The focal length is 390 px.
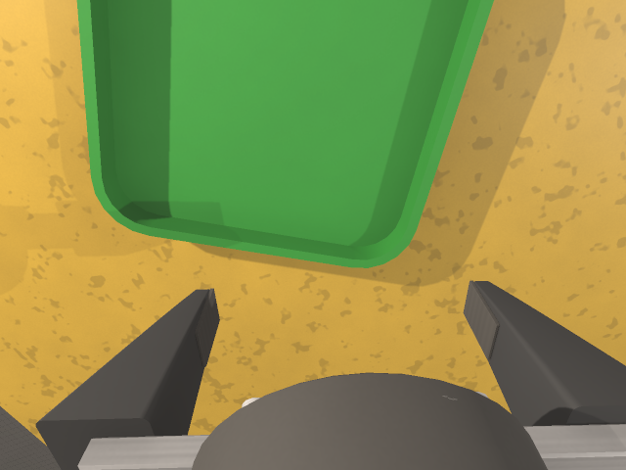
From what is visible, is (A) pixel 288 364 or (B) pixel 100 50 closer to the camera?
(B) pixel 100 50

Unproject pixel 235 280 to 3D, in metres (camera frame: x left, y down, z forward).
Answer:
(0.041, 0.024, 0.210)

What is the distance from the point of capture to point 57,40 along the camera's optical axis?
0.516ft

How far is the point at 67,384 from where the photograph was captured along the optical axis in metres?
0.245

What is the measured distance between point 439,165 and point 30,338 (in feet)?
0.802

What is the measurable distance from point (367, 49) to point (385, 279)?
112mm

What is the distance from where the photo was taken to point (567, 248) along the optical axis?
20.0 cm

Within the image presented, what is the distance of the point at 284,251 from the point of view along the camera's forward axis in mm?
183

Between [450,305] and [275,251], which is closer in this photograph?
[275,251]

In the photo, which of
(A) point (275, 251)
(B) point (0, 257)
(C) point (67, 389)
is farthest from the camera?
(C) point (67, 389)

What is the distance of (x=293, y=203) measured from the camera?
18.6 cm

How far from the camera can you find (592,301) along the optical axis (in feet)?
0.707

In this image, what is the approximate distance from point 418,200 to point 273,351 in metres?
0.125

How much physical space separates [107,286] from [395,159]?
164 mm

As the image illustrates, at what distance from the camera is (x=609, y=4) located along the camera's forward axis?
15.1 cm

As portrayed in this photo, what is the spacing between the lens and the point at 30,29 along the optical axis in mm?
156

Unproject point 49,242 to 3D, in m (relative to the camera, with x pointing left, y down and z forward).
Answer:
(0.133, 0.004, 0.199)
